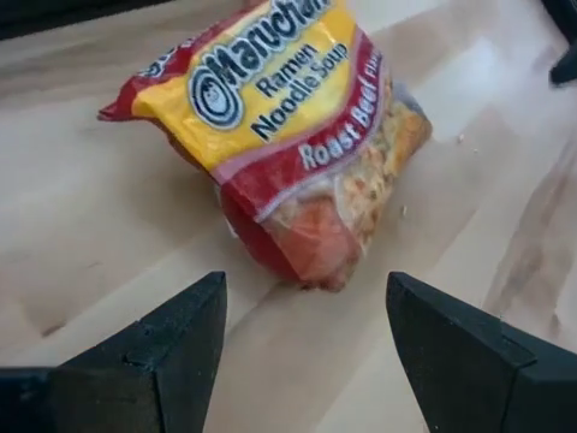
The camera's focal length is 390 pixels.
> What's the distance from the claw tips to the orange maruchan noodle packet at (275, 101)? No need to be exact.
0.07 m
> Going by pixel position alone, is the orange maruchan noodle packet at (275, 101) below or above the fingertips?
above
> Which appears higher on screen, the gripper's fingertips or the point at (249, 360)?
the gripper's fingertips
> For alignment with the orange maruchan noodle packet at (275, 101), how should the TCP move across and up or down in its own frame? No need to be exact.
left 0.01 m, up 0.05 m
